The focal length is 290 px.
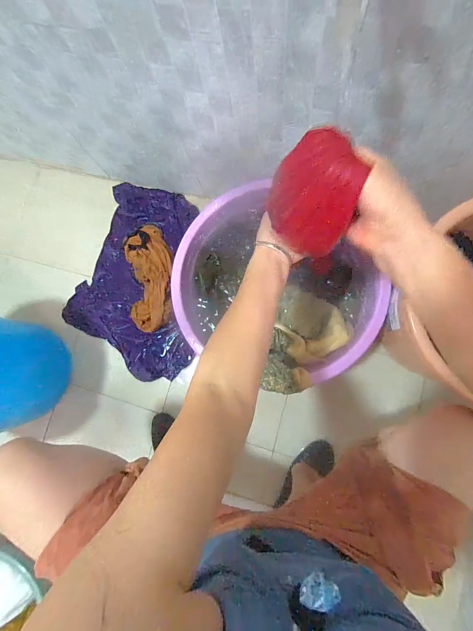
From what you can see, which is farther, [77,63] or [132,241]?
[132,241]

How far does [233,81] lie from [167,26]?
0.354 feet

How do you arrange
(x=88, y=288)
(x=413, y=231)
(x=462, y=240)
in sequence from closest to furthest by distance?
(x=413, y=231), (x=462, y=240), (x=88, y=288)

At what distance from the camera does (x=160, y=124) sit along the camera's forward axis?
0.581 metres

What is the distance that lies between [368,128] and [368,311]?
301 millimetres

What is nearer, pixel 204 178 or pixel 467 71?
pixel 467 71

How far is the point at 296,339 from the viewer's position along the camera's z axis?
0.581 meters

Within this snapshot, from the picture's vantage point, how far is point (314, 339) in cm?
57.5

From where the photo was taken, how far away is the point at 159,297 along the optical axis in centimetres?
73.5

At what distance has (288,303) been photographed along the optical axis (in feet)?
1.950

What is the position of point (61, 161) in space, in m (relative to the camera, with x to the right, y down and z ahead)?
(-0.495, -0.436, 0.828)

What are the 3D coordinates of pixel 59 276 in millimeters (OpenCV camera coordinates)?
(-552, -122, 913)

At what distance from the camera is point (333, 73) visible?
1.236 ft

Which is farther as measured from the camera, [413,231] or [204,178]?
[204,178]

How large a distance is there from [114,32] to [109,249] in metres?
0.476

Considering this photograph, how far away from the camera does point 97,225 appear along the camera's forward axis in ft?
3.144

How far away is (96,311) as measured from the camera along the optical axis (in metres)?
0.774

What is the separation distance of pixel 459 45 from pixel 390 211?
0.256 m

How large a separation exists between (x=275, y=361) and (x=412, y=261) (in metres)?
0.370

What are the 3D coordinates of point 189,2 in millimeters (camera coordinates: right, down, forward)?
(-55, -373, 348)

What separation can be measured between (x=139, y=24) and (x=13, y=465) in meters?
0.633

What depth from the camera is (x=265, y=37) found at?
36.6 centimetres

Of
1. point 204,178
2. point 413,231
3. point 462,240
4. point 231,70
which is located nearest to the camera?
point 413,231
